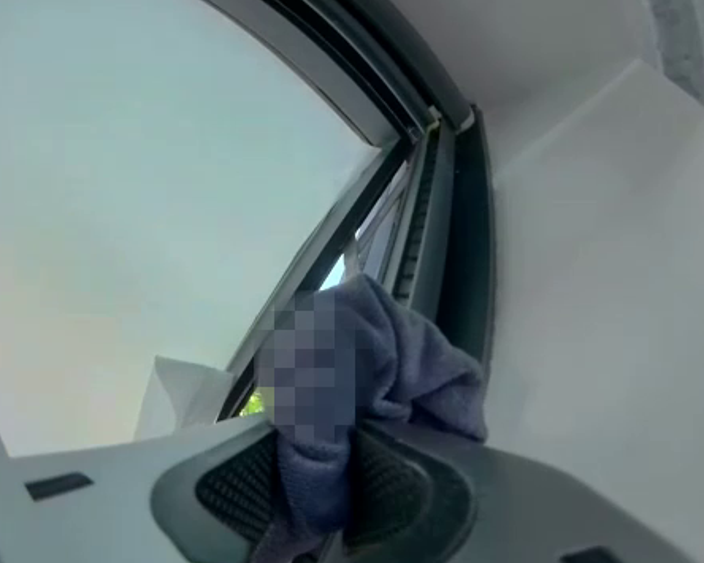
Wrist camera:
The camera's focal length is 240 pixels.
Question: What's the distance between pixel column 489, row 343 and pixel column 306, row 167? In inches, please. No need to be exact.
Answer: 11 in

Question: Distance of pixel column 360, row 192 from the lens? In inches, please. No need to be exact.
Answer: 11 in

Question: Point to the cloth.
Answer: column 406, row 354

Question: Give a pixel on any frame channel, and its distance along the optical axis in inches.
Answer: column 444, row 219, 8 in

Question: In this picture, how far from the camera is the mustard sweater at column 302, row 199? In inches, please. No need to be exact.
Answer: no mustard sweater in view

